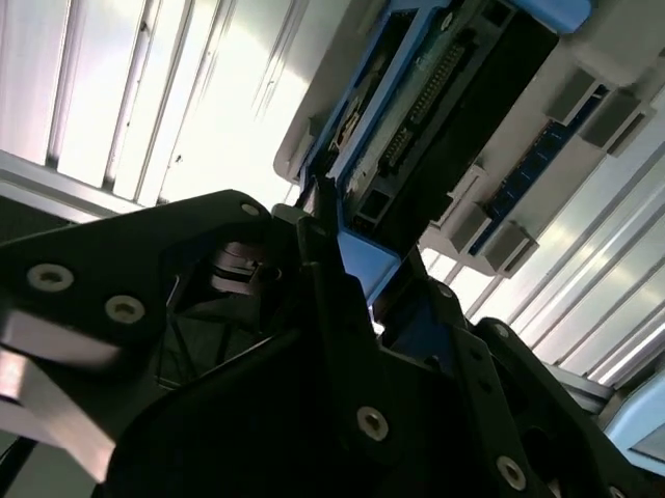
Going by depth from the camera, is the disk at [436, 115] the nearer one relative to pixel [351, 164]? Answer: yep
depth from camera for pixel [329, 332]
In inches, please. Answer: 3.0 inches
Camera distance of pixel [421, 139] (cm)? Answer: 10.8 centimetres
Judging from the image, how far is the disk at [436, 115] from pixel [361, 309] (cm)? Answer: 5.4 centimetres
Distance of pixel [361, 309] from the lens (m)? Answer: 0.088 metres
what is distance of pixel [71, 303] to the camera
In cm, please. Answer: 6.2 centimetres
